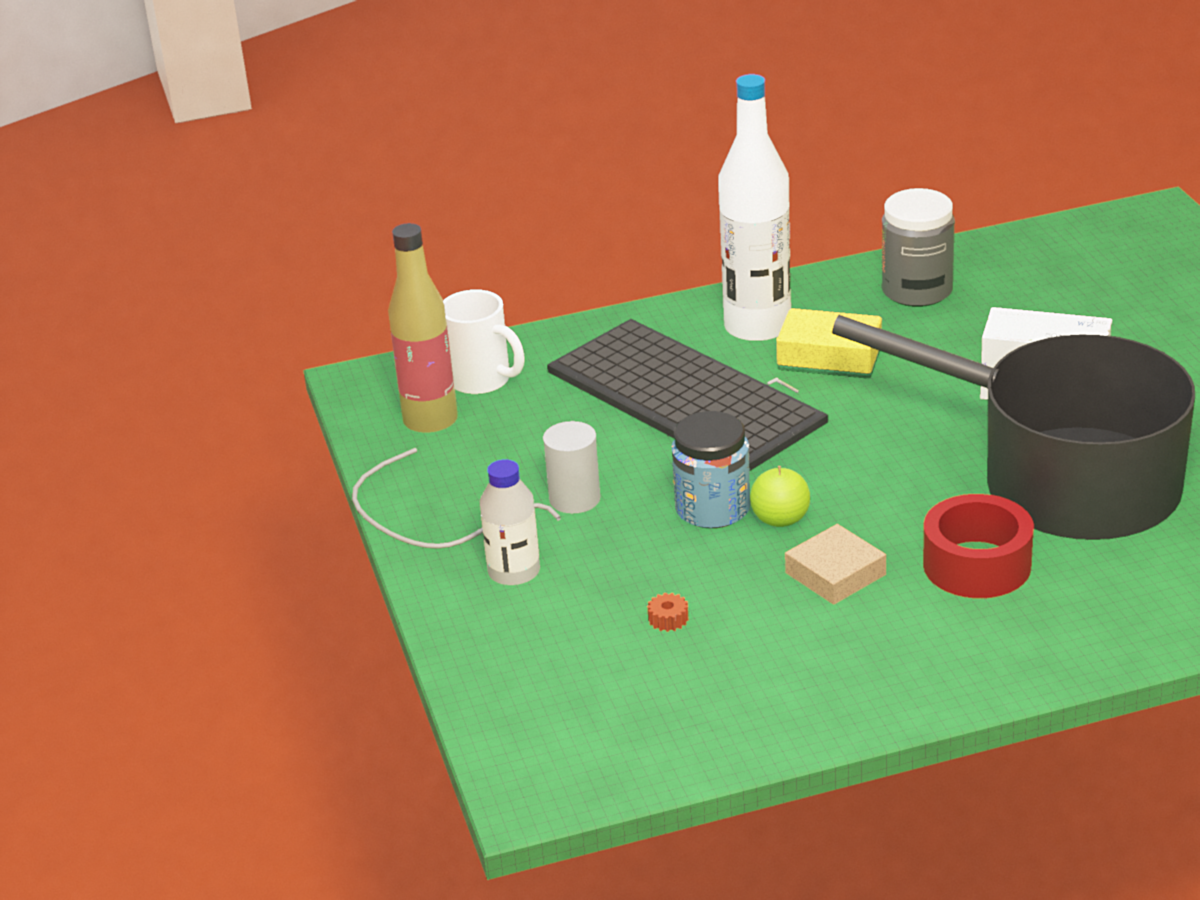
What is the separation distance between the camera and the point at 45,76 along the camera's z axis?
15.215 feet

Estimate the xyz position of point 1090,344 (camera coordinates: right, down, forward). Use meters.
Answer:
(0.499, -0.107, 2.338)

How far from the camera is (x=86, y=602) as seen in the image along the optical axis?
10.799 ft

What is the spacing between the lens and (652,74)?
4.628 m

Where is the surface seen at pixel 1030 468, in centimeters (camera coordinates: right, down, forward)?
(41.6, 1.8, 222.2)

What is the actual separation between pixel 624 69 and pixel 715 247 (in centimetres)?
76.9

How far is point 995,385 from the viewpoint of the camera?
230.4 cm

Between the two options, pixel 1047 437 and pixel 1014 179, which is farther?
pixel 1014 179

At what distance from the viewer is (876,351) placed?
8.275 feet

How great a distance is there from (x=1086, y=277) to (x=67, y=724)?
1.455 metres

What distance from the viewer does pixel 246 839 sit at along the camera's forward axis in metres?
2.865

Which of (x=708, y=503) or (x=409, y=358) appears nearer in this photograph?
(x=708, y=503)

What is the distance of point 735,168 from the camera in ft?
8.146

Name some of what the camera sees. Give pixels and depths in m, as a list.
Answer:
- sponge [823,349]: 2.498 m
- keyboard [683,387]: 2.482 m

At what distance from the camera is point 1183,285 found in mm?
2624

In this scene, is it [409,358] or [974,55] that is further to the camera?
[974,55]

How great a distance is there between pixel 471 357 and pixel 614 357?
160mm

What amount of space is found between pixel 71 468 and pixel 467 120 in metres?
1.279
